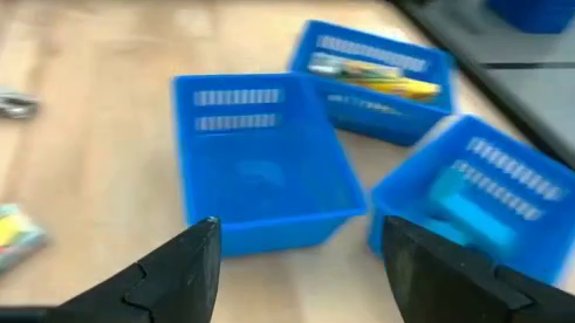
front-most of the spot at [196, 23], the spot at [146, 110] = spot at [146, 110]
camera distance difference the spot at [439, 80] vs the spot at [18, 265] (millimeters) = 164
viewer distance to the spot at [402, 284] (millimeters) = 94
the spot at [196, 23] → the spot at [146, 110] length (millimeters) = 189
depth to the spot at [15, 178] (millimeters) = 281
